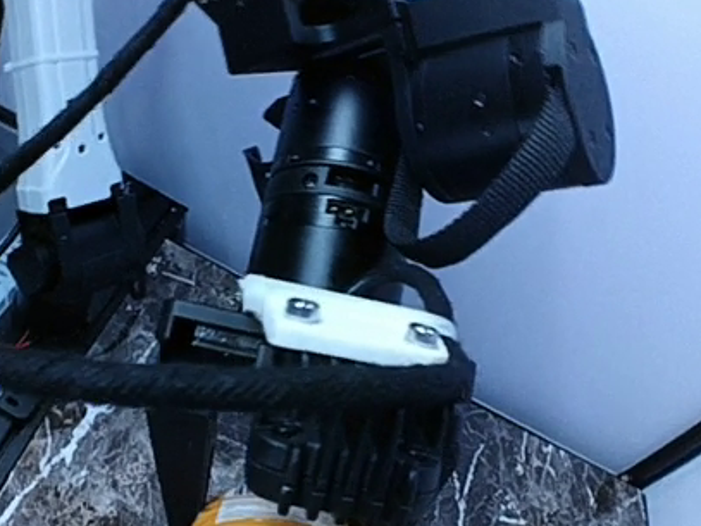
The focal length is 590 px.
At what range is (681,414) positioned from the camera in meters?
0.692

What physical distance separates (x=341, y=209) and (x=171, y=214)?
0.465m

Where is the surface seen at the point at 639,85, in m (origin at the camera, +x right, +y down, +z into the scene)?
(0.257, -0.158, 0.466)

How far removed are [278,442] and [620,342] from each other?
0.638 m

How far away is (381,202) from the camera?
7.85 inches

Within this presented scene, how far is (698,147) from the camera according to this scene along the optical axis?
487 millimetres

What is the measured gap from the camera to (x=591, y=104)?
0.169m

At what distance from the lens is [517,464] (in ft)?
2.063

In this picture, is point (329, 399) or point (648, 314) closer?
point (329, 399)

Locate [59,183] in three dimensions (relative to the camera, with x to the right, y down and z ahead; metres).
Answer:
(-0.184, -0.052, 0.341)

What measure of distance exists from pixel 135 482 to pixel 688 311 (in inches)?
23.19

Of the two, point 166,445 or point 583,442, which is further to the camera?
point 583,442

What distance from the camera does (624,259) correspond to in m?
0.572

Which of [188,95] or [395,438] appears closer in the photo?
[395,438]

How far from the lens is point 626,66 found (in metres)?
0.459

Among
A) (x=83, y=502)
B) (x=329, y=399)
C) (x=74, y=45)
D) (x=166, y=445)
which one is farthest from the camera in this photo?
(x=83, y=502)

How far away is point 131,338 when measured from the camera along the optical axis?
0.491m

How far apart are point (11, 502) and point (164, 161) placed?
0.391m

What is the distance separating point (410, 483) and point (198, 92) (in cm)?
53.6

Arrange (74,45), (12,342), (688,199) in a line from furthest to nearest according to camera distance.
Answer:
(688,199) > (12,342) > (74,45)

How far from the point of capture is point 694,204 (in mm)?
521

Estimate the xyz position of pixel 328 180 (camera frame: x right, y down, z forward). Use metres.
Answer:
(-0.007, -0.028, 0.197)

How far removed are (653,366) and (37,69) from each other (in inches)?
27.53
